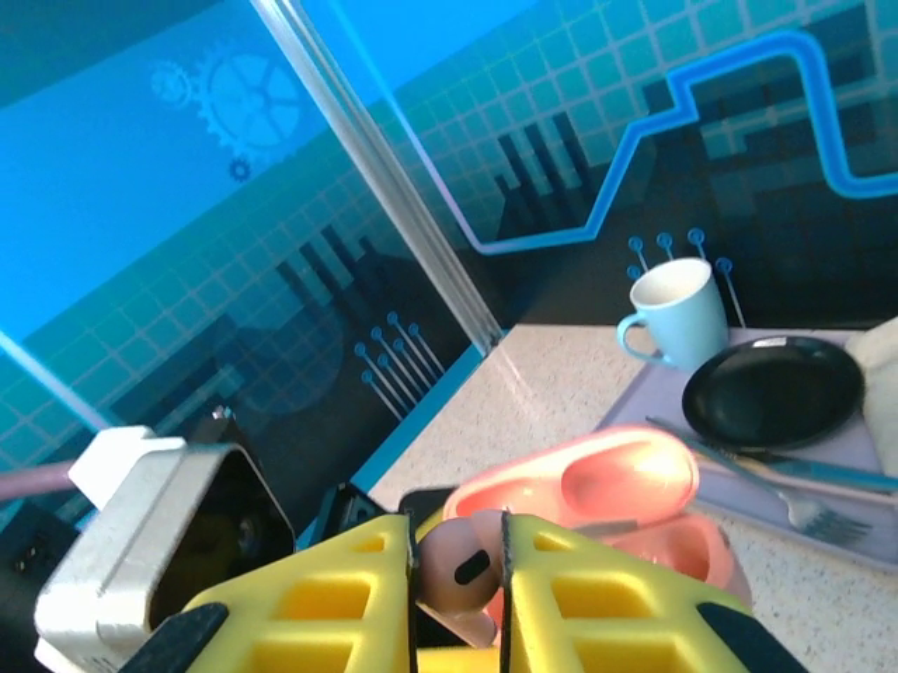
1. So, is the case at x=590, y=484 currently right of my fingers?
yes
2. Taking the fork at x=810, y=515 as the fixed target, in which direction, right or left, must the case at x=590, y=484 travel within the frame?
right
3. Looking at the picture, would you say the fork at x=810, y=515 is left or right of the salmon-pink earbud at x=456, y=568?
right
